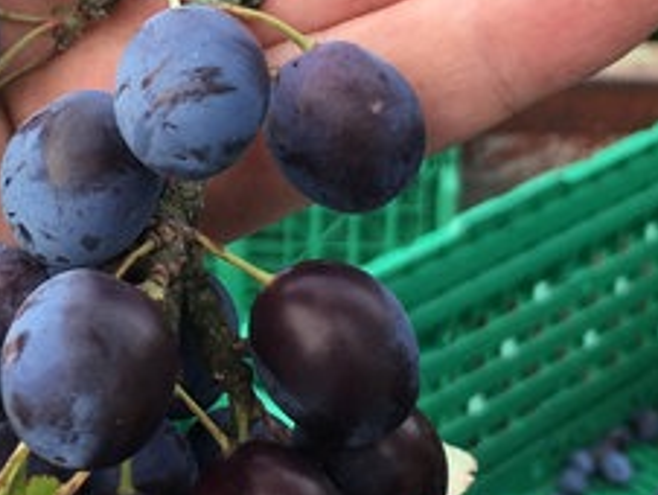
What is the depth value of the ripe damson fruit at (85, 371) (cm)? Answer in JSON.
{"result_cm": 36.5}
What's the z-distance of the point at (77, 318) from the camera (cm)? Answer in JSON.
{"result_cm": 36.8}
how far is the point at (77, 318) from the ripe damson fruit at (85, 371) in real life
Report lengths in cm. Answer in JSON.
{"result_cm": 0.7}
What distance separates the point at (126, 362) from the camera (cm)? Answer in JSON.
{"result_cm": 36.7}
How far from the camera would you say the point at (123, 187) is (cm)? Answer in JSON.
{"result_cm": 38.6}
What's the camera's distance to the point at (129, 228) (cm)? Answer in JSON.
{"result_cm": 38.9}
